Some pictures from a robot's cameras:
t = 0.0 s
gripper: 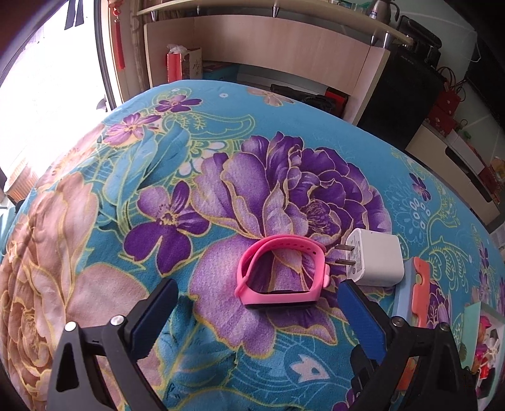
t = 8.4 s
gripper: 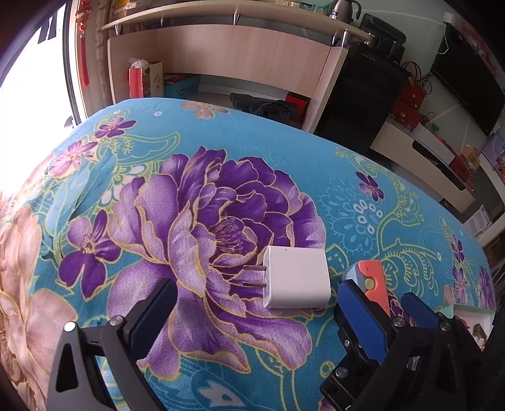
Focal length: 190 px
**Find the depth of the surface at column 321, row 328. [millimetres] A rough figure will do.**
Judging by eye, the surface at column 321, row 328 is 123mm from the camera.

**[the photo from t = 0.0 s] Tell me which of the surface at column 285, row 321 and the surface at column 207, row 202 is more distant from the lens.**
Of the surface at column 285, row 321 and the surface at column 207, row 202, the one sitting further away is the surface at column 207, row 202.

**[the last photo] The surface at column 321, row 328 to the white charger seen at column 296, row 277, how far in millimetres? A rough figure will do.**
The distance of the surface at column 321, row 328 from the white charger seen at column 296, row 277 is about 49mm.

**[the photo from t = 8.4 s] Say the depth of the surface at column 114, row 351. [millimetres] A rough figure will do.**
Judging by eye, the surface at column 114, row 351 is 44mm from the camera.

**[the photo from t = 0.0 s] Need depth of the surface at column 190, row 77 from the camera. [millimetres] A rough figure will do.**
Judging by eye, the surface at column 190, row 77 is 894mm from the camera.

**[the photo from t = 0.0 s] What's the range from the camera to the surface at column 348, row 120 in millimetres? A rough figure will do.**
The picture puts the surface at column 348, row 120 at a depth of 842mm.

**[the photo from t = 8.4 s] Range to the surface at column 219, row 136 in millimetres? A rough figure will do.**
In camera coordinates, the surface at column 219, row 136 has a depth of 221mm.

